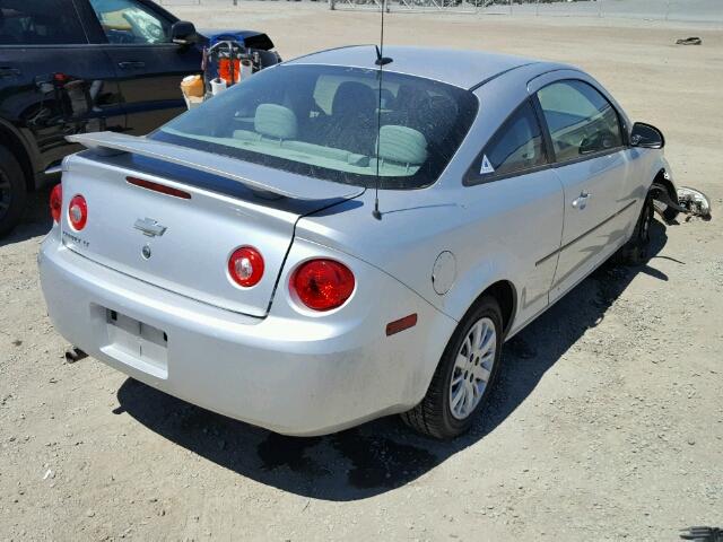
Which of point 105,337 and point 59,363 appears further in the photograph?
point 59,363

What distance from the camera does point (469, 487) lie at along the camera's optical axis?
310cm

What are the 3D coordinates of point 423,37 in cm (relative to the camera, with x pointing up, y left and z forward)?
(713, -188, 2320)

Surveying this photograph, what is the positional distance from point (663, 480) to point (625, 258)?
2.49 meters

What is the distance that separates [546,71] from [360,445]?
218 cm

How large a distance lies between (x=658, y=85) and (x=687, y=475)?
40.4ft

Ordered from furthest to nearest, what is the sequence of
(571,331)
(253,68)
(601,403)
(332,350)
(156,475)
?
(253,68), (571,331), (601,403), (156,475), (332,350)

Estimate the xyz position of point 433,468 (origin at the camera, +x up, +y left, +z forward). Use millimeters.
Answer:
(-837, -304, 3223)

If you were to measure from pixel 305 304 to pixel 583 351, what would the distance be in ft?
7.37

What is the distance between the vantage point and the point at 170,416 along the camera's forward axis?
3.50 metres

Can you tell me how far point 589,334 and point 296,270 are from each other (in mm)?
2503

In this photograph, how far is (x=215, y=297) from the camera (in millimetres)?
2723

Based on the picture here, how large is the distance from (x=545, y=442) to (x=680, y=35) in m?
25.9

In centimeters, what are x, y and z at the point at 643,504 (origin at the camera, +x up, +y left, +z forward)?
(-94, -113, 306)

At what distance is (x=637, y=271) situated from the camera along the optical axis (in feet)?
18.1

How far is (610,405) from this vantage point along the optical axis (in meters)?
3.75

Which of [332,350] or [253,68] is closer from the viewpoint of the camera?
[332,350]

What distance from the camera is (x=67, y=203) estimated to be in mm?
3199

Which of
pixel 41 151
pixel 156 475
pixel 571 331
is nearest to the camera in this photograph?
pixel 156 475

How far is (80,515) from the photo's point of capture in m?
2.87

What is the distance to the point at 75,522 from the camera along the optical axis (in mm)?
2832

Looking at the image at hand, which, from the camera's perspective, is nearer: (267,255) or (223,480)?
(267,255)

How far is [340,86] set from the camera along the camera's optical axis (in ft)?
12.0
